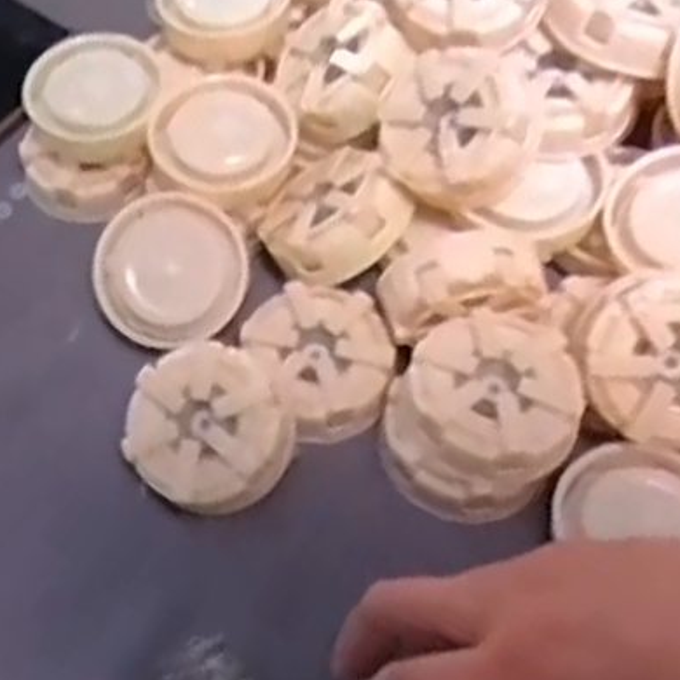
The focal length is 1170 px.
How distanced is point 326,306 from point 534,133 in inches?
4.46

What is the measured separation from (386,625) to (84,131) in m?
0.262

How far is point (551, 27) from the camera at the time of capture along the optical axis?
51.8 cm

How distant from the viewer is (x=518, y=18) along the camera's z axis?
19.71 inches

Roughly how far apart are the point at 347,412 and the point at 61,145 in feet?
0.616

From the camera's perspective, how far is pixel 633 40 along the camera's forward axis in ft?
1.641

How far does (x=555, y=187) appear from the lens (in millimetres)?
520

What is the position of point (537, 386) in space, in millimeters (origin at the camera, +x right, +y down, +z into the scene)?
(74, 17, 466)

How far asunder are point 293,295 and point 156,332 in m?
0.063

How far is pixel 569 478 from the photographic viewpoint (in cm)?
47.7

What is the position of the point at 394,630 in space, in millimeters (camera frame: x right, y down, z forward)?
(17, 97, 410)

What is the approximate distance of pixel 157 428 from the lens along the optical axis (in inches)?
18.54

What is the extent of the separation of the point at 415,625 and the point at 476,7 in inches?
10.26

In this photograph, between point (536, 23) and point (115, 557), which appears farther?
point (536, 23)

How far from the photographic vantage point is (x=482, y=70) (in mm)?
500

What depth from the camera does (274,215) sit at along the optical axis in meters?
0.533

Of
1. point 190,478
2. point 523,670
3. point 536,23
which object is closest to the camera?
point 523,670

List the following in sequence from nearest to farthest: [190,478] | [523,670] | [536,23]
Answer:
[523,670]
[190,478]
[536,23]

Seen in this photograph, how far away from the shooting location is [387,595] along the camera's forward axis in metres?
0.417

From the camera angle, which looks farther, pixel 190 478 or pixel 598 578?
pixel 190 478

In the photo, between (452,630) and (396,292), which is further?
(396,292)

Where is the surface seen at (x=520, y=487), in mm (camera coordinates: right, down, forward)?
(69, 56, 478)

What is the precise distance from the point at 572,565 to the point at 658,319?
0.372ft
